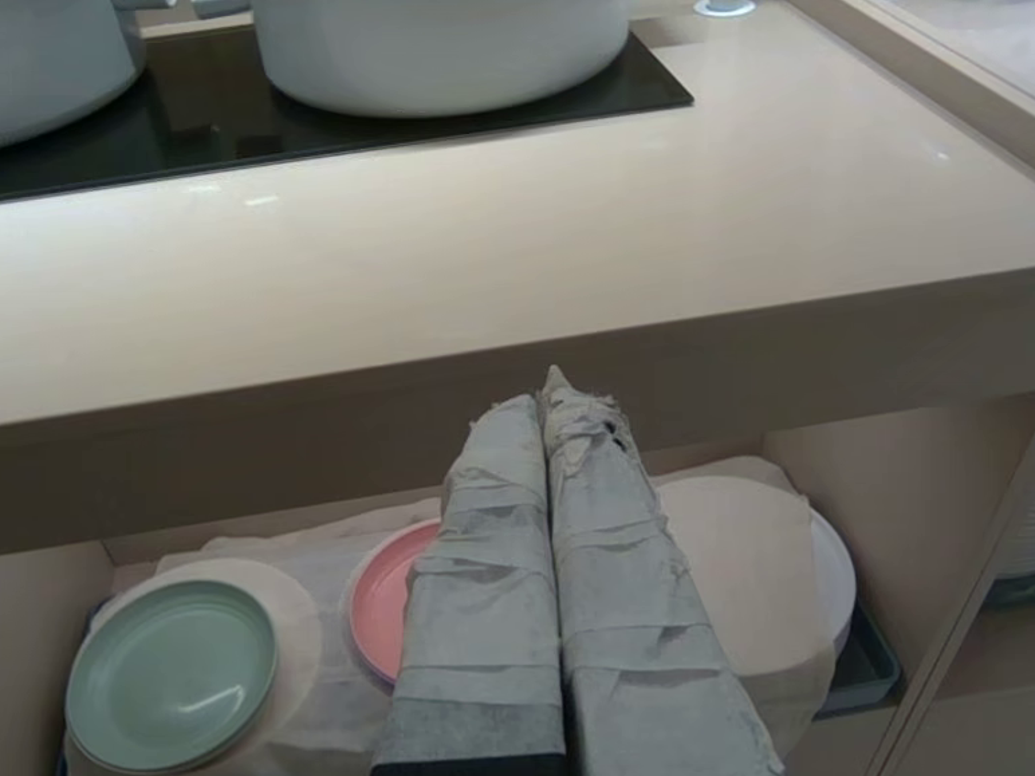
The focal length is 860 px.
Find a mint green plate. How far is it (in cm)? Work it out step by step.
Pixel: (173, 673)
Endpoints: (71, 674), (273, 679)
Apparent span = sqrt((273 - 71)^2 + (679 - 674)^2) = 202 px
Physical span: about 18.6 cm
Distance = focal length * physical span / apparent span = 860 * 18.6 / 202 = 79.2 cm
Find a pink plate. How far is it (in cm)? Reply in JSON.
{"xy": [381, 576], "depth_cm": 84.0}
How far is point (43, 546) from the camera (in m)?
0.486
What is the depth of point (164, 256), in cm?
53.5
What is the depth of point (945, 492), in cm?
67.1
